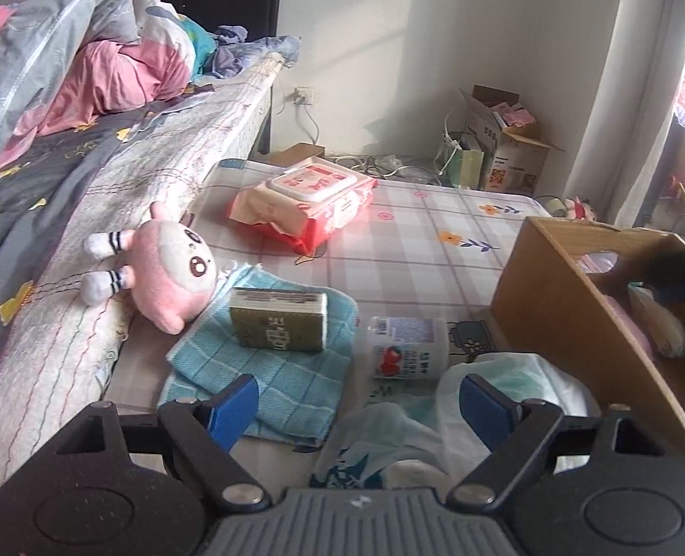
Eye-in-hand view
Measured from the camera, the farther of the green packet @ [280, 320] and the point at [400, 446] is the green packet @ [280, 320].
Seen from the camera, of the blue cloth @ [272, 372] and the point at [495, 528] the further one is the blue cloth @ [272, 372].
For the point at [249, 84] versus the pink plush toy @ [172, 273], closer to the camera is the pink plush toy @ [172, 273].
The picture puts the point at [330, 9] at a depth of 1532 millimeters.
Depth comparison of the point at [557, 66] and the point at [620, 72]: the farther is the point at [557, 66].
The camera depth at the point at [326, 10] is 1537 millimeters.
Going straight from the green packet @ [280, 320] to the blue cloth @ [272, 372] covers 46 millimeters.
